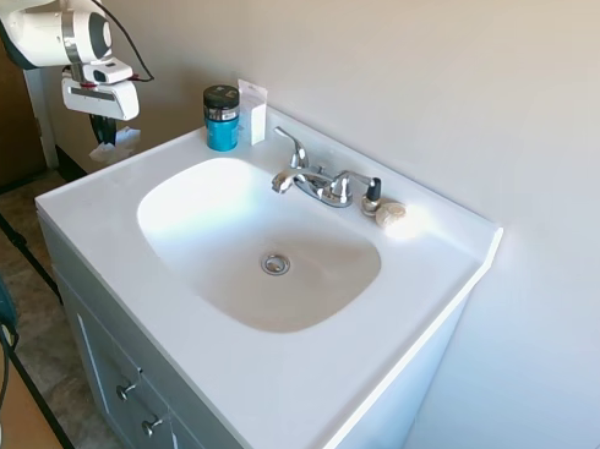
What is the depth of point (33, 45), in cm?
83.9
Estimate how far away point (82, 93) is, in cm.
102.8
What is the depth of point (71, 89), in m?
1.044
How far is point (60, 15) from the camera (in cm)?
85.3
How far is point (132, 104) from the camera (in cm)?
98.1
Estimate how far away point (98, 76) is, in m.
0.950
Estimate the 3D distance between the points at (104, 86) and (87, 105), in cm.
9.7
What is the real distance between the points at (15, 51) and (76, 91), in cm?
20.7
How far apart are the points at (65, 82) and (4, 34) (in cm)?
25.5
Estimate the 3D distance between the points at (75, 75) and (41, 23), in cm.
14.7
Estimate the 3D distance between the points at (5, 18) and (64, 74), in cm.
31.6
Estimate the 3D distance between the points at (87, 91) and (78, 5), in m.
0.195
